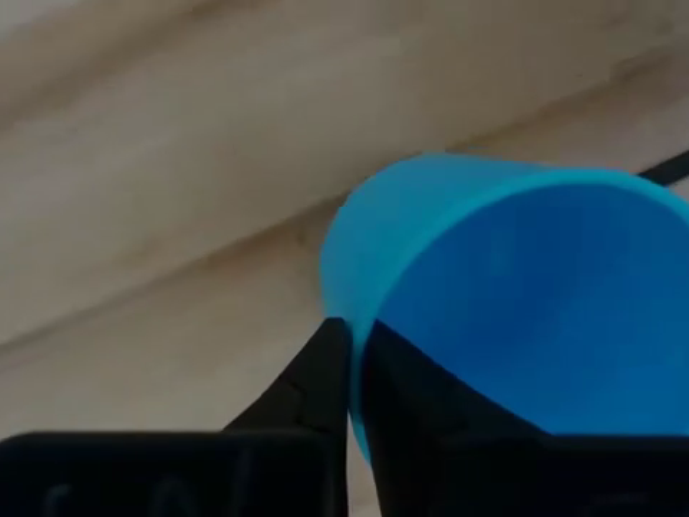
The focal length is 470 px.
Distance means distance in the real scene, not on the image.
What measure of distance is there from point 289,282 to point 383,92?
0.266 ft

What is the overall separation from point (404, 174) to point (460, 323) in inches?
2.36

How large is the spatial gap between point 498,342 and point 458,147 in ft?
0.254

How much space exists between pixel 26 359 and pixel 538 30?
234 millimetres

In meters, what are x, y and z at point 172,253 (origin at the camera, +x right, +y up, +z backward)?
(-0.065, 0.002, -0.171)

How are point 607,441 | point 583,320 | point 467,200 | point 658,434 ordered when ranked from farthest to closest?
point 583,320, point 658,434, point 467,200, point 607,441

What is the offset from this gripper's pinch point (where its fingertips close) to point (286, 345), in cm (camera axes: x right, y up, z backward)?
(-2.6, -1.6, -8.2)

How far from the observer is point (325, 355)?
0.271 ft

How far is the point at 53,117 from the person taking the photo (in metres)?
0.150

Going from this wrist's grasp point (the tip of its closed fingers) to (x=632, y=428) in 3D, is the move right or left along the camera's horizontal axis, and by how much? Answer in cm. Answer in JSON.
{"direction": "right", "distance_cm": 7.1}

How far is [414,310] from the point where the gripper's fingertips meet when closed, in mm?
69

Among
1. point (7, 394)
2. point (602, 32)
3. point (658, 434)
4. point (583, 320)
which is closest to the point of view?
point (658, 434)

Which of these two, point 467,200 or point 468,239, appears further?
point 468,239

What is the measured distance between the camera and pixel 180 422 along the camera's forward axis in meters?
0.188

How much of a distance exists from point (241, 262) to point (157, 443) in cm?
14.7

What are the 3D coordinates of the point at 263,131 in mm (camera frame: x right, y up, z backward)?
(-30, 46, -169)

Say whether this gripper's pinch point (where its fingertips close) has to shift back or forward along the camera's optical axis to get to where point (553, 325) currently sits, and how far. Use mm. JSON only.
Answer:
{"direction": "forward", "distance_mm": 47}

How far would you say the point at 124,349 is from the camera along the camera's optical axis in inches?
6.90

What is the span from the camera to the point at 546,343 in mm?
156

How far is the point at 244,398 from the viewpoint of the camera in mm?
193

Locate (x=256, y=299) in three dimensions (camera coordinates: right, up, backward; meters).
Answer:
(-0.035, -0.016, -0.183)

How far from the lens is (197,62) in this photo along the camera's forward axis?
15.8cm

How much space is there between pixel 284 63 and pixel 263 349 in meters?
0.110

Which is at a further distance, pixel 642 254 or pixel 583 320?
pixel 583 320

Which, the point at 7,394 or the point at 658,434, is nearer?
the point at 658,434

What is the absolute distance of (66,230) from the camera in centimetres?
16.0

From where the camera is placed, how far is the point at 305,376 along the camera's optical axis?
74 mm
